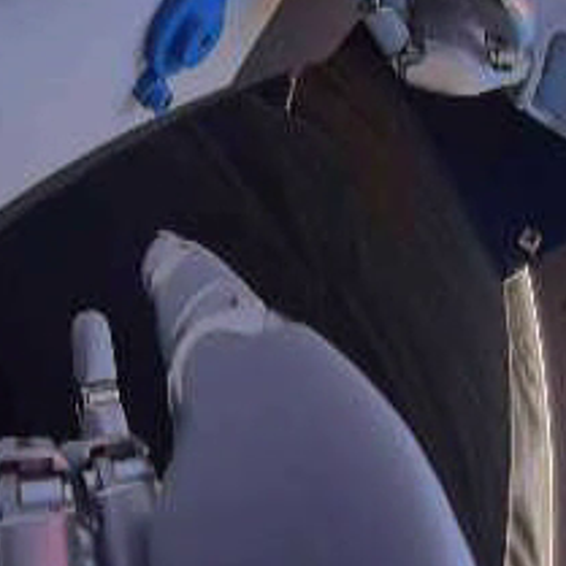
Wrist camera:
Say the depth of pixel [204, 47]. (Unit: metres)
0.22 m
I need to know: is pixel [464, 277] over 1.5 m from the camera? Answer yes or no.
Yes
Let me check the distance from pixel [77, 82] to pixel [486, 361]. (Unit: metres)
1.94 m
